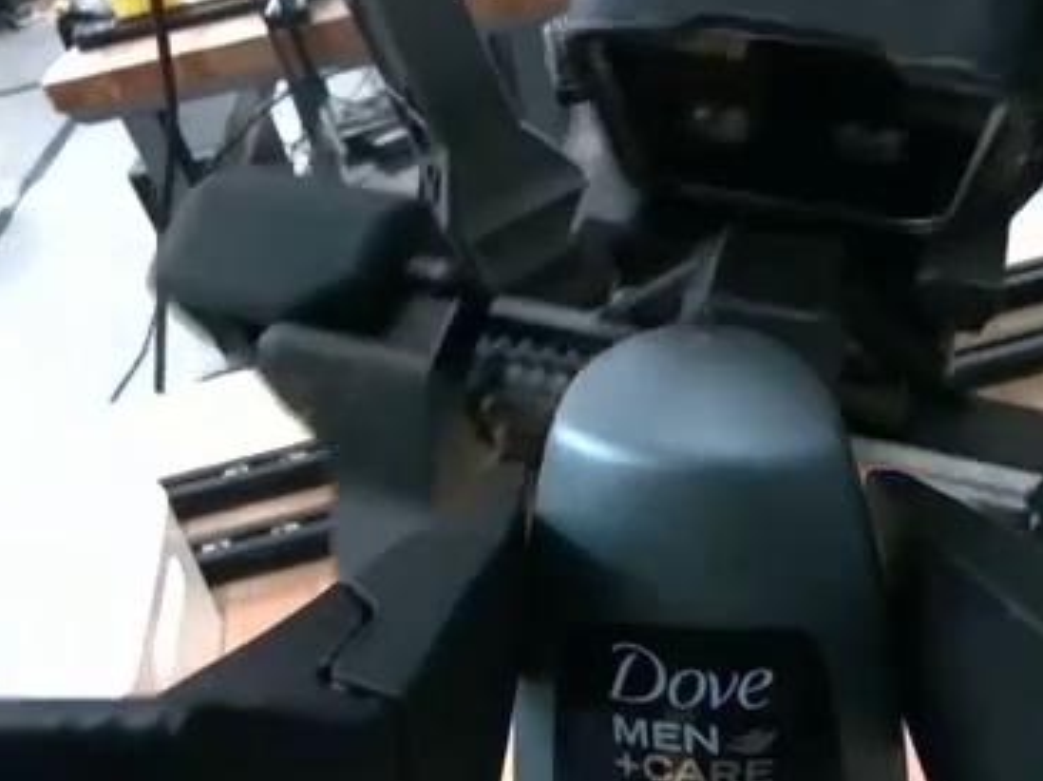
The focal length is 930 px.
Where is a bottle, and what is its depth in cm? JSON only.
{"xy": [705, 728], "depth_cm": 8.2}
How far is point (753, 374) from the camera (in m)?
0.09
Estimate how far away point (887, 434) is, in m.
0.14
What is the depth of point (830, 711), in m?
0.08
